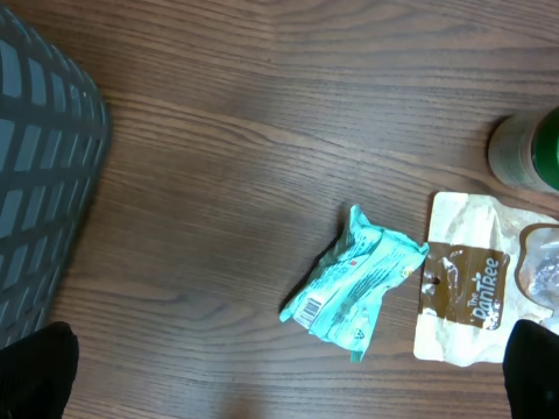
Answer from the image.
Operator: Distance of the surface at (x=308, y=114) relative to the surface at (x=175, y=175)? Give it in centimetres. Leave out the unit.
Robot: 12.6
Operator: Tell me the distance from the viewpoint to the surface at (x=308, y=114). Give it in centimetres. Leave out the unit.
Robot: 32.5
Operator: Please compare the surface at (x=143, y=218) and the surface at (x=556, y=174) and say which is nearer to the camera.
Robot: surface at (x=556, y=174)
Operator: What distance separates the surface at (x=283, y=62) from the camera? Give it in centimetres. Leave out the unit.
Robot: 32.0
